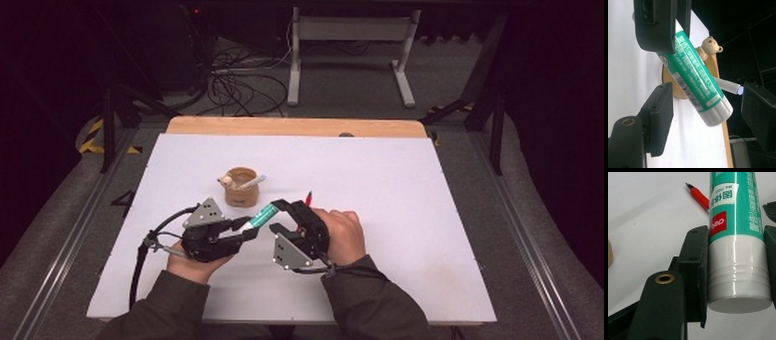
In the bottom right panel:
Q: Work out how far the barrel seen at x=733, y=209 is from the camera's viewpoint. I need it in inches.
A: 3.4 inches
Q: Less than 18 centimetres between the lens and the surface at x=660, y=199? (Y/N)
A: N
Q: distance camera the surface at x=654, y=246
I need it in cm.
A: 23.5 centimetres
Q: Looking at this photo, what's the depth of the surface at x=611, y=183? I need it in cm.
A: 29.9 centimetres
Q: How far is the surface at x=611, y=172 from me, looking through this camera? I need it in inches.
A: 12.4 inches
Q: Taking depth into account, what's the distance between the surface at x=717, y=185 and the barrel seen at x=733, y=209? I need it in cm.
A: 1.8 centimetres
